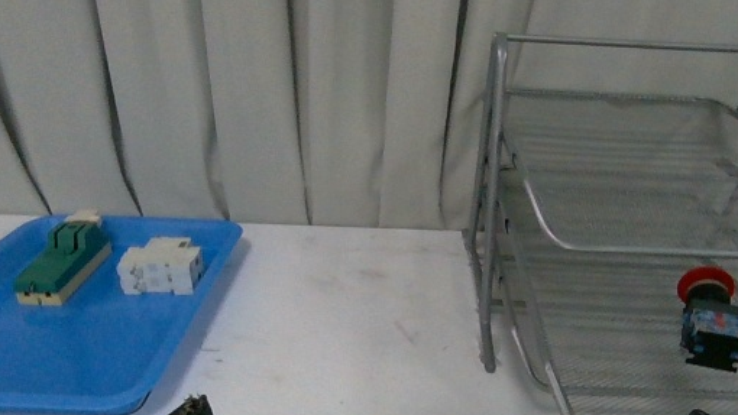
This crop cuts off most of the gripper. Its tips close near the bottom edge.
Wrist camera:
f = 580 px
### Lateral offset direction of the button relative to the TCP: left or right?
right

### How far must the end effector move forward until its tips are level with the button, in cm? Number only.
23.5

